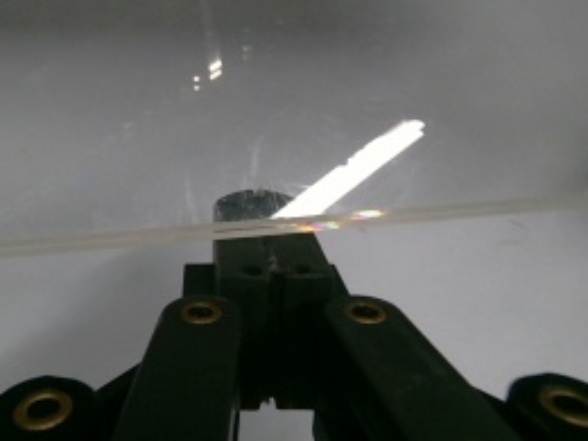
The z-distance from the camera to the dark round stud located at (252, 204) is 12.4 cm.
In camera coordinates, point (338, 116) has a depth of 16.9 cm.
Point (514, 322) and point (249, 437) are 8.9 cm apart.
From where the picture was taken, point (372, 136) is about 17.0 cm away.
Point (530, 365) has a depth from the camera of 14.9 cm.
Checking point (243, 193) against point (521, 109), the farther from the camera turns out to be point (521, 109).
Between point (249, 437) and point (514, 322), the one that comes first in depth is point (249, 437).
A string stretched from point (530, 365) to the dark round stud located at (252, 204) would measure 9.3 cm.
